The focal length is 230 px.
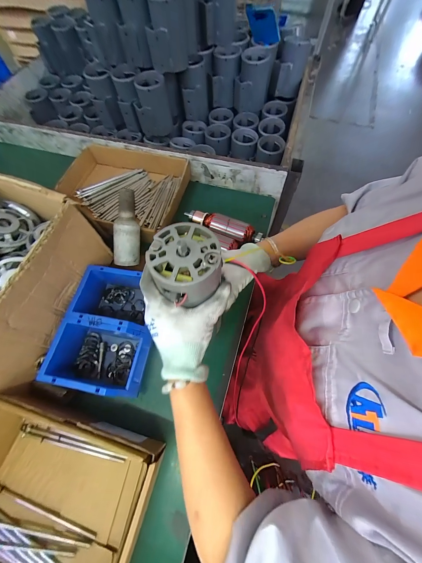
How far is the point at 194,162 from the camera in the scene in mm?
591

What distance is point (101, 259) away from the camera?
48.1 cm

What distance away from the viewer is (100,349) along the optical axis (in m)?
0.437

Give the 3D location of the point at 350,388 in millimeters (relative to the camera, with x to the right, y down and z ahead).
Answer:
(113, 86, 182)

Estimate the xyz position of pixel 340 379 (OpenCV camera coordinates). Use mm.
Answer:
(112, 84, 194)

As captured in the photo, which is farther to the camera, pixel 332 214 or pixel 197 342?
pixel 332 214

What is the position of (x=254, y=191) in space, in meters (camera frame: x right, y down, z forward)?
(0.119, -0.245, 0.613)

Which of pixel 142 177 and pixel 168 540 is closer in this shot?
pixel 168 540

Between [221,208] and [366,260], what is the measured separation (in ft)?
1.536

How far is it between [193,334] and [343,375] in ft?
0.490

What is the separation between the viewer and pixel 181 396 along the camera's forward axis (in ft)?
0.835

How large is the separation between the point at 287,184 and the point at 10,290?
22.83 inches

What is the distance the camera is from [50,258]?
372mm

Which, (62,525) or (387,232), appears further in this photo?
(62,525)

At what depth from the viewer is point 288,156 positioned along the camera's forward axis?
21.99 inches

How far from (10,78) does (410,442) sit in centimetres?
130.5

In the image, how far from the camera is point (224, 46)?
2.141 feet

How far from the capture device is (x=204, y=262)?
23.6 centimetres

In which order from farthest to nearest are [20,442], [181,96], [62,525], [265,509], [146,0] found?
[181,96] → [146,0] → [20,442] → [62,525] → [265,509]

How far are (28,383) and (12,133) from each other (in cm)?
75.4

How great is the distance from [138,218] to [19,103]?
0.712 meters

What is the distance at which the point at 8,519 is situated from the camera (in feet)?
1.079

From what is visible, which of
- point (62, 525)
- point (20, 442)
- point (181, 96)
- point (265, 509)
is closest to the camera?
point (265, 509)
